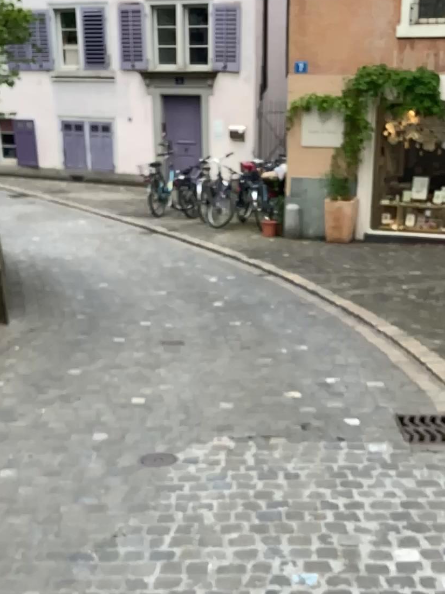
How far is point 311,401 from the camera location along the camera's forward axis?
489 centimetres

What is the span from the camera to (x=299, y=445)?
4.14 metres

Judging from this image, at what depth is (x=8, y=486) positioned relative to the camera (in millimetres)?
3671

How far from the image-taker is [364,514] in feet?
10.9

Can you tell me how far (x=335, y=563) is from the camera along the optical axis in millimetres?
2944

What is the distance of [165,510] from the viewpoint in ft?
11.2

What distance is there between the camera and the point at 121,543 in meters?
3.13
